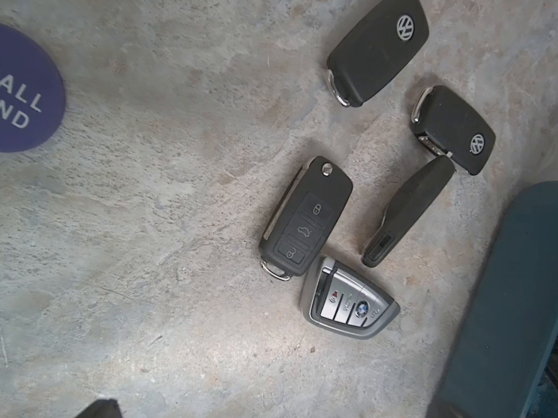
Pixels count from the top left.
**Question:** A gripper heading camera-right to come level with the mostly silver fob halts here. Which error is this, stopped short or overshot?
**Answer:** stopped short

**Question:** To come at the mostly silver fob from its side facing away from the gripper, should you approach it from its right or left, in the camera's view?
**Answer:** right

**Question:** If you pan a magnifier upward starting at the photo's bottom edge, which of the mostly silver fob or the fobs does it pass over first?
**Answer:** the mostly silver fob

